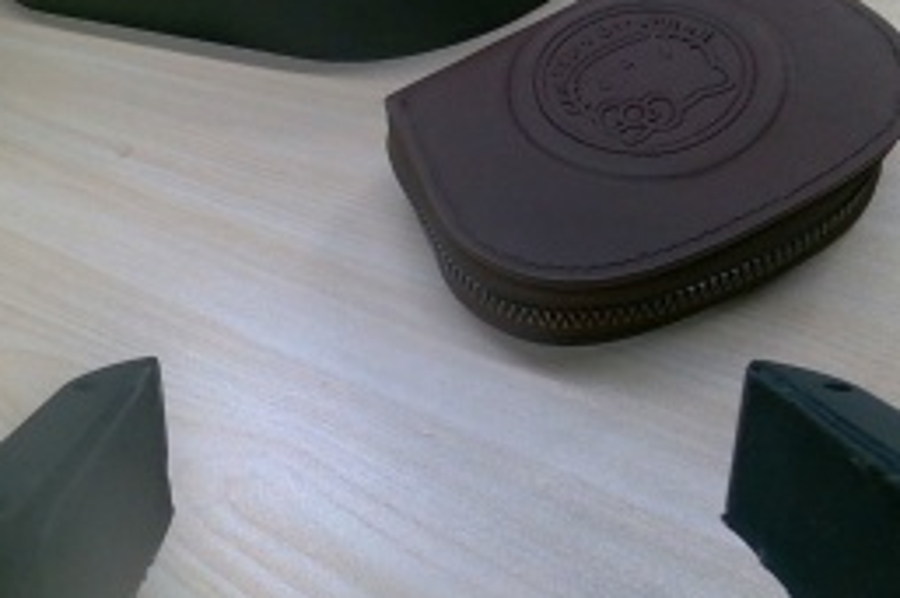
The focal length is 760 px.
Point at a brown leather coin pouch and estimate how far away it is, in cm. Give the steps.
Pixel: (635, 155)
Endpoints: (439, 256), (890, 31)
Size in the image = √((890 − 439)² + (256 − 31)²) = 504 px
Physical size ≈ 10.8 cm
Distance from the camera = focal length × physical size ÷ size in the image = 760 × 10.8 ÷ 504 = 16.3 cm
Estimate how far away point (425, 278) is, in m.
0.19
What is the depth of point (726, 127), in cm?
16.0
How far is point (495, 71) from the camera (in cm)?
18.4
